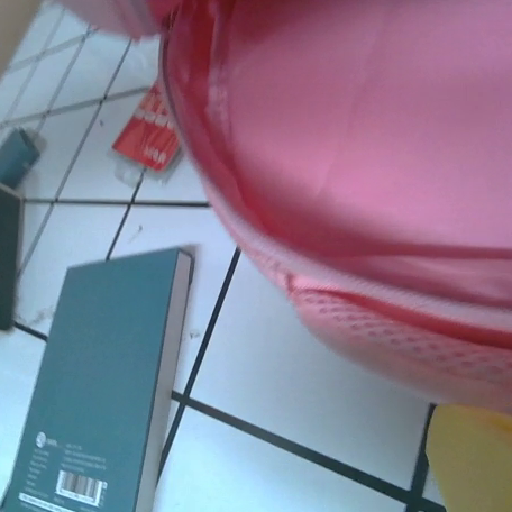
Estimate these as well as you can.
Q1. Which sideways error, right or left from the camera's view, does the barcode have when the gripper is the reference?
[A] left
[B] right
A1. [A]

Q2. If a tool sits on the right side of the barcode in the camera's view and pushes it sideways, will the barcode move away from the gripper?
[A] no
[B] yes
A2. [B]

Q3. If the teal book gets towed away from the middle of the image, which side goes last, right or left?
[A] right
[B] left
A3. [A]

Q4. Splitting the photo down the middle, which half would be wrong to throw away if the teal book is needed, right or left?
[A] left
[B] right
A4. [A]

